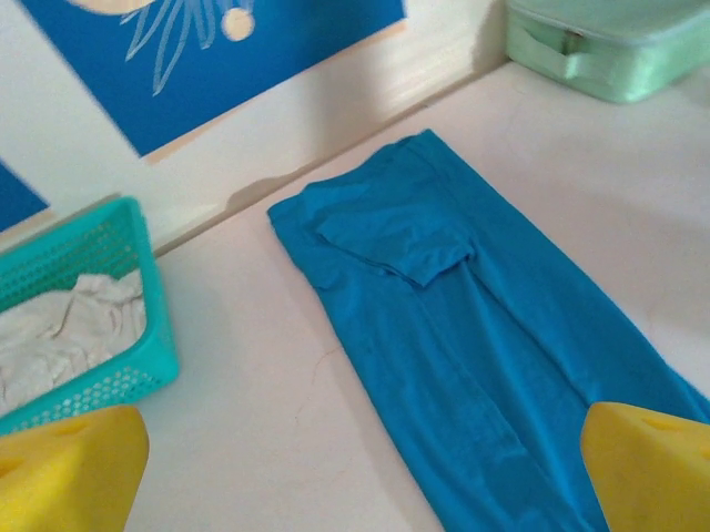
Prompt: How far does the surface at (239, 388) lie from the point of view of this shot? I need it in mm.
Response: about 459 millimetres

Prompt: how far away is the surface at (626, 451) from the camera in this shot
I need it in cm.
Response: about 8.0 centimetres

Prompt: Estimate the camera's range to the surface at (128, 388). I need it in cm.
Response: about 44.4 centimetres

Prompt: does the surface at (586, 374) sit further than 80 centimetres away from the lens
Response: nope

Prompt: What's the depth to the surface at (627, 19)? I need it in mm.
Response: about 546 millimetres

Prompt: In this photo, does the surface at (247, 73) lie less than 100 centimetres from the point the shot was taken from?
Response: yep

